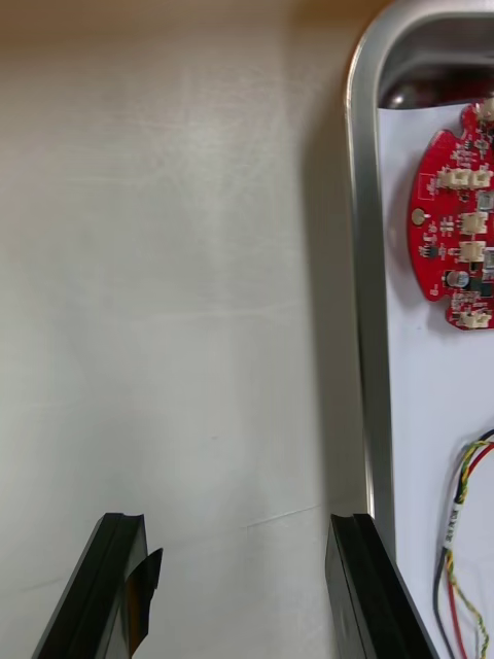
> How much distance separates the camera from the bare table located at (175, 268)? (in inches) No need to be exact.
About 6 inches.
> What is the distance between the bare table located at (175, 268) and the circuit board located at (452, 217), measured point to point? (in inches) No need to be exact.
Somewhere around 4 inches.
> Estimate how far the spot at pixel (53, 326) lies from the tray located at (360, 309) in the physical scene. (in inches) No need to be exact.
My estimate is 5 inches.
